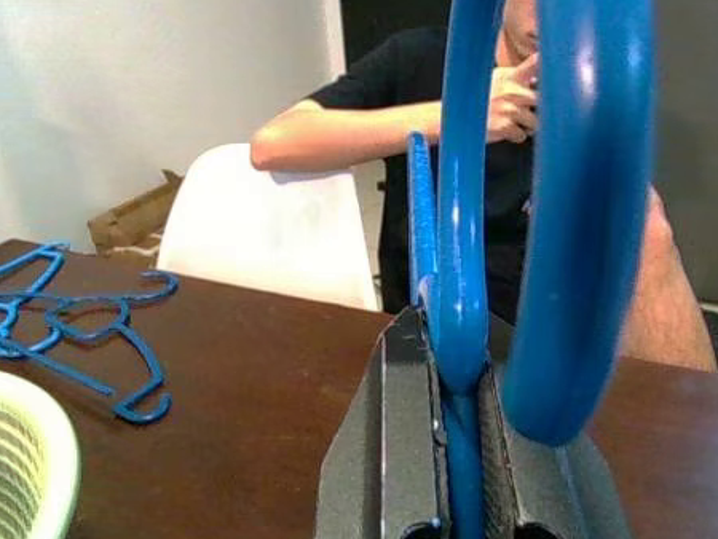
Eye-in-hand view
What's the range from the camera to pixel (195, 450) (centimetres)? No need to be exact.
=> 48
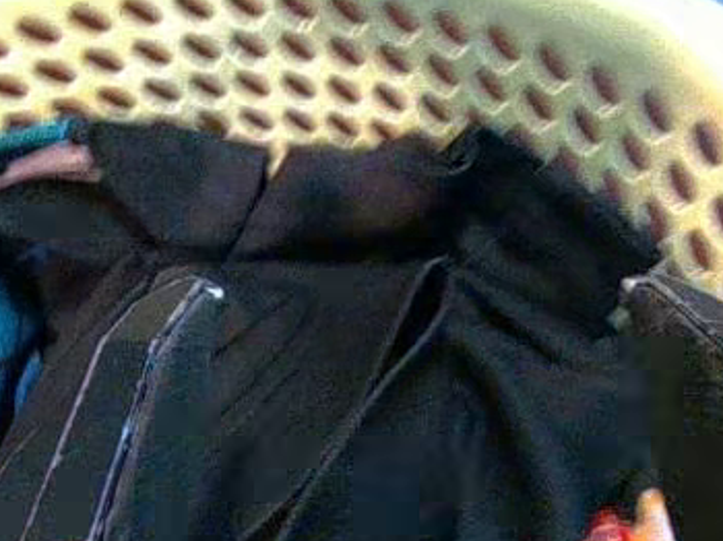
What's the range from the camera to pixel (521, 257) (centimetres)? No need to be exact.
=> 20
